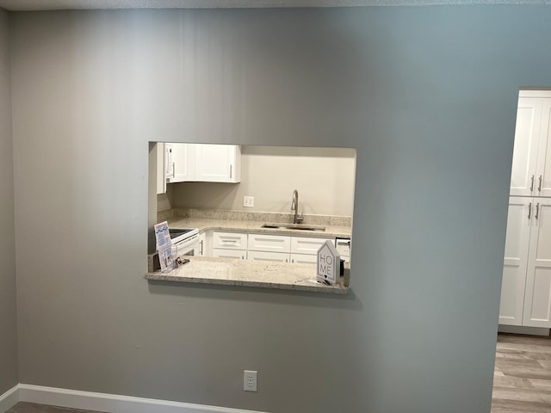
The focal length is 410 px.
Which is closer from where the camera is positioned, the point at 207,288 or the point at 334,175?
the point at 207,288

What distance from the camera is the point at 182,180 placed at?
400 cm

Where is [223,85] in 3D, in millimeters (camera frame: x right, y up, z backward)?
(-294, 684, -2344)

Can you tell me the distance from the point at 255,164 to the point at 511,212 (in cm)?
258

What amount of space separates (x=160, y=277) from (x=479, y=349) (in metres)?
1.85

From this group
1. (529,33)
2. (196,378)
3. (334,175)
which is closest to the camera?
(529,33)

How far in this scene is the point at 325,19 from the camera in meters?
2.23

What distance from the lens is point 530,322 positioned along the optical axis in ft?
12.8

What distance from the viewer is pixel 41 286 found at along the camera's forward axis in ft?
8.59

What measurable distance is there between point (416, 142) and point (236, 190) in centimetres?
269

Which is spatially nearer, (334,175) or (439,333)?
(439,333)

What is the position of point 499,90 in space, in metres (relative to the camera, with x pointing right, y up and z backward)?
(1.17, 0.60, -2.16)

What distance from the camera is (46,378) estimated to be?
2.66 m

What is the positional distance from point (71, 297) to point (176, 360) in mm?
776

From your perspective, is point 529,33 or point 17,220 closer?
point 529,33

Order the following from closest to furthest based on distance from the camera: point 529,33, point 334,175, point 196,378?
point 529,33, point 196,378, point 334,175

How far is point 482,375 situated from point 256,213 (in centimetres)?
280

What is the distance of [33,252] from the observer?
261 centimetres

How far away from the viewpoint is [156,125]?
242 cm

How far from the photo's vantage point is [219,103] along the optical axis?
2352mm

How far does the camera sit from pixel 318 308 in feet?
7.79

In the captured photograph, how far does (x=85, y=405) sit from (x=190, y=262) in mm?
1098

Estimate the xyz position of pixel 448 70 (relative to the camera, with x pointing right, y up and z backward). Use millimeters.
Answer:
(911, 712, -2178)
